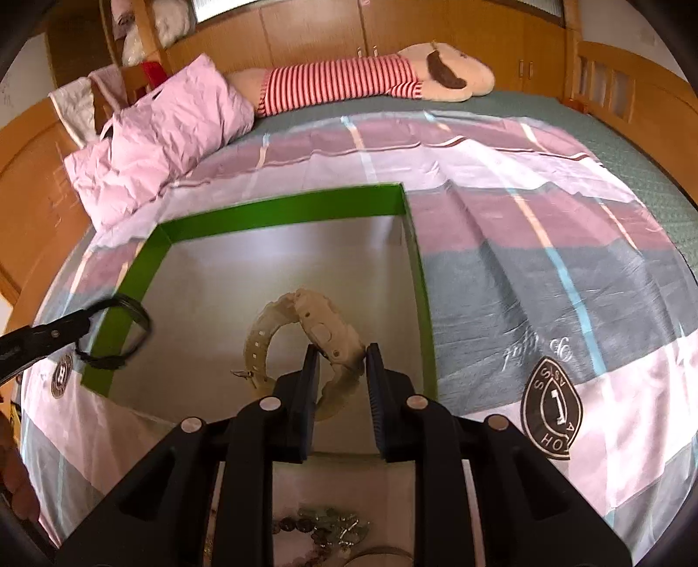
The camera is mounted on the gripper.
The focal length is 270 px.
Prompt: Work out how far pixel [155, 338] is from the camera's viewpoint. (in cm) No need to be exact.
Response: Close to 24 centimetres.

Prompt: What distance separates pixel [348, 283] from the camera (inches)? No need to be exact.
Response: I'd say 10 inches.

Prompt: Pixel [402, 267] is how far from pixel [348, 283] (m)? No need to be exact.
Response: It comes to 0.05 metres.

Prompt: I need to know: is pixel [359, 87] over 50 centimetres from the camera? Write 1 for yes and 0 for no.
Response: 1

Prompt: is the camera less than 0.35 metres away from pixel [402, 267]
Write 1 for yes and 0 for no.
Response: 1

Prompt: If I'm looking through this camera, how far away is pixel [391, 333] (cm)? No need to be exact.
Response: That's 21 centimetres.

